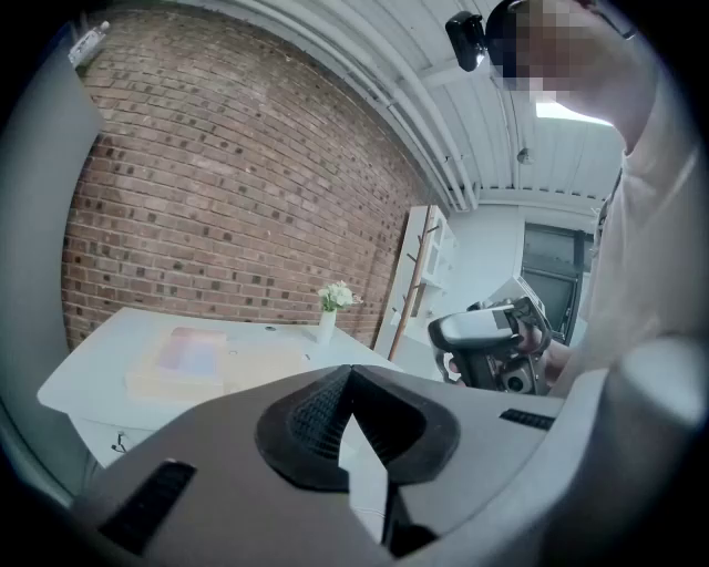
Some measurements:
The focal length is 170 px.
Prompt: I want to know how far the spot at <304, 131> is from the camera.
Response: 768 mm

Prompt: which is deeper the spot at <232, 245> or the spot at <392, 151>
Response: the spot at <392, 151>

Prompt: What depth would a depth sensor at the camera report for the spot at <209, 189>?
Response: 558 mm

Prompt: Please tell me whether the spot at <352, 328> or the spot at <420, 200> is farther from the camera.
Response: the spot at <420, 200>

